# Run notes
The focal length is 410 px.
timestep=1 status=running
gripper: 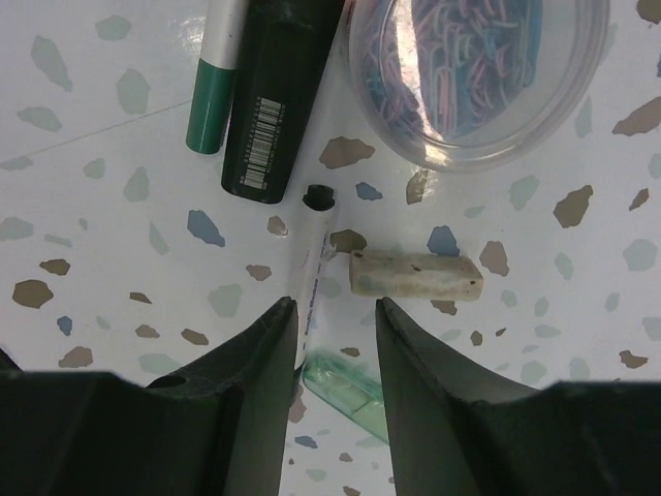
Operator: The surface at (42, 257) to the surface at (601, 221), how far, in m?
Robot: 0.245 m
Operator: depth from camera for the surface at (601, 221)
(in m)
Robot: 0.177 m
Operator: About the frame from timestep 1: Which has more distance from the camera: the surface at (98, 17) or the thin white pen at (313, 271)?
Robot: The thin white pen at (313, 271)
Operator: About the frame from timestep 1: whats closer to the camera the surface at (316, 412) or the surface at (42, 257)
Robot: The surface at (42, 257)
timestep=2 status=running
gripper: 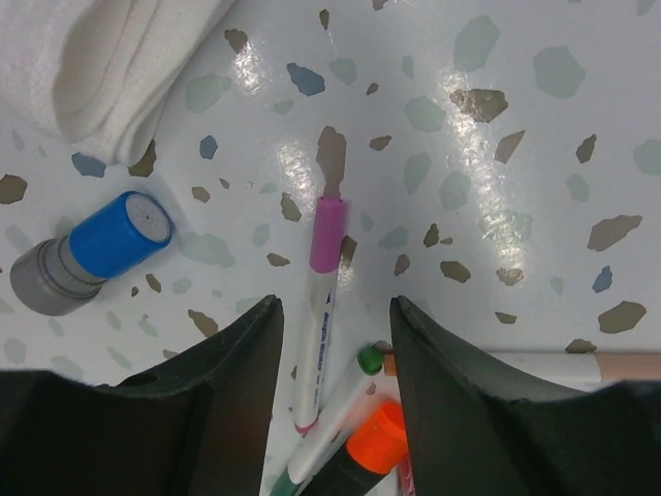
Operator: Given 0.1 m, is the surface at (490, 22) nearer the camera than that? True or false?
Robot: False
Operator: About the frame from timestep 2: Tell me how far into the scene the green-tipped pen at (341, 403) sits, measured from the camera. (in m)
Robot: 0.202 m
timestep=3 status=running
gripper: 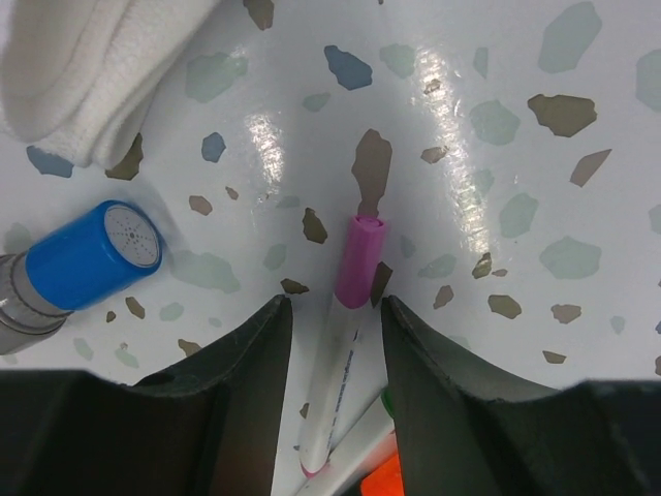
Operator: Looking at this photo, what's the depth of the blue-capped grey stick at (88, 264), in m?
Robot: 0.122 m
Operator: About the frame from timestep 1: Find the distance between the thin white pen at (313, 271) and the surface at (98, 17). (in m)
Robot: 0.117 m
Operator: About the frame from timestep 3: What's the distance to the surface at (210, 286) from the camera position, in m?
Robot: 0.153 m
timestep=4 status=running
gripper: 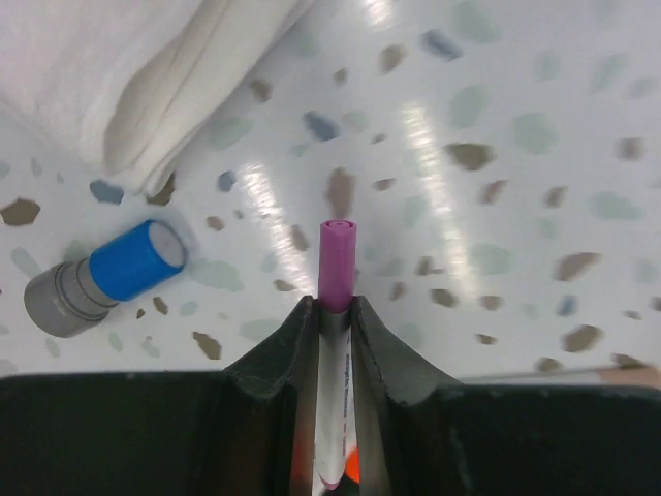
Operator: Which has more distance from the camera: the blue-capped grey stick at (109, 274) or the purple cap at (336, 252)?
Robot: The blue-capped grey stick
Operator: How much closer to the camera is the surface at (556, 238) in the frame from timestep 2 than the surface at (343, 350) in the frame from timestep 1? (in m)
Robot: 0.044 m
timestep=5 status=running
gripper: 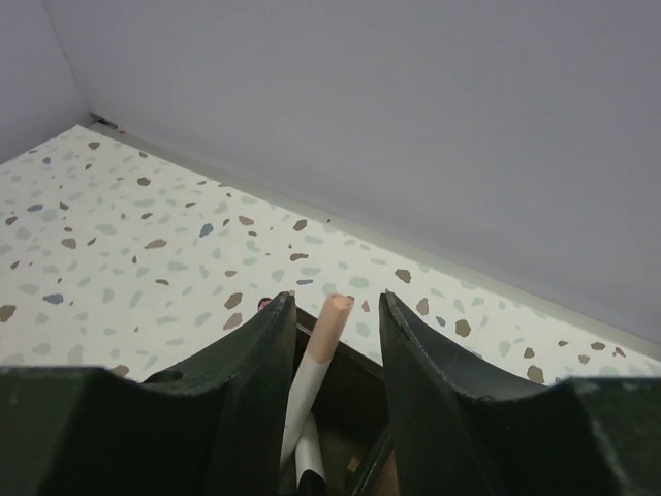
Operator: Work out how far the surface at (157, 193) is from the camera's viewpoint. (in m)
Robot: 0.480 m
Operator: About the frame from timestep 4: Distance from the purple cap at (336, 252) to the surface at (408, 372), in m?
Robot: 0.061 m
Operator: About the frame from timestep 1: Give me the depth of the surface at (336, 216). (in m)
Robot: 0.171 m
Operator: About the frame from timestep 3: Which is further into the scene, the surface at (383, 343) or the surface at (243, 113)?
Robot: The surface at (383, 343)
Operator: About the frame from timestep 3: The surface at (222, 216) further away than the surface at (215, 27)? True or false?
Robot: True
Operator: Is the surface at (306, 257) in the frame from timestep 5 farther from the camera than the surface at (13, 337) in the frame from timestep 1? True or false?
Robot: True
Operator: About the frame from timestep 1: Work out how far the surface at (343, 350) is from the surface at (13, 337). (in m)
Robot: 0.161 m
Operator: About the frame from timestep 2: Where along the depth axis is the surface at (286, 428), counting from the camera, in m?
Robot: 0.221 m
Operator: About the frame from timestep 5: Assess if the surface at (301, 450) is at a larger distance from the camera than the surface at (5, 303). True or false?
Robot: False
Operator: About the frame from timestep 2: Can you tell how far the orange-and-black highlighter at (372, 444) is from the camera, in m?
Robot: 0.196 m
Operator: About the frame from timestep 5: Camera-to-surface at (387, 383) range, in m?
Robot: 0.122 m
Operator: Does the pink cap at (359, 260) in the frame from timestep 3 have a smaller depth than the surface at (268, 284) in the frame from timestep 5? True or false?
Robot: True
